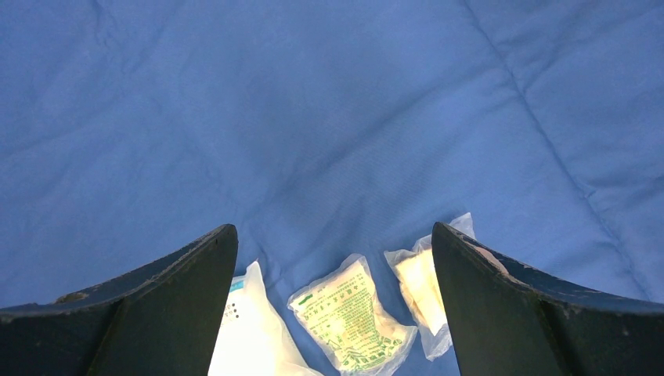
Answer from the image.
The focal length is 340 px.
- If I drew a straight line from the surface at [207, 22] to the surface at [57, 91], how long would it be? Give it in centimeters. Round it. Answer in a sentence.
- As the crow flies, the surface at [207, 22] to the surface at [57, 91] is 16 centimeters.
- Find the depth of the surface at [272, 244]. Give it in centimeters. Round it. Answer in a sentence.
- In camera coordinates, the surface at [272, 244] has a depth of 34 centimeters.
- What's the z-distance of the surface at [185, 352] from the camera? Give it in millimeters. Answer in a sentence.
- The camera sees the surface at [185, 352] at a depth of 98 millimeters.
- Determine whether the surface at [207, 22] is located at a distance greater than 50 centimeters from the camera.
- No.
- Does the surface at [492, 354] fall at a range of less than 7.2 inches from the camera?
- Yes.
